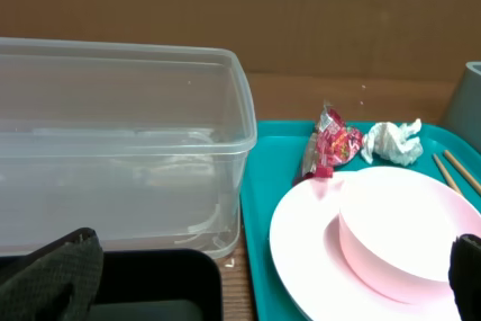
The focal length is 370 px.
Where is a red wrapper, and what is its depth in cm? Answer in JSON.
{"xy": [335, 141], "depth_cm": 42.3}
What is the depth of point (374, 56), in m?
0.657
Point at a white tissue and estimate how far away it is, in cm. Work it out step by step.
Location: (387, 141)
Opposite edges: (364, 145), (420, 141)
Size in pixels = √((420 - 364)² + (145 - 141)²) = 56 px
Actual size ≈ 6.2 cm
Depth = focal length · actual size / size in pixels = 370 · 6.2 / 56 = 41.0 cm
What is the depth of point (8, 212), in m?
0.259
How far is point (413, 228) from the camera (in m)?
0.332
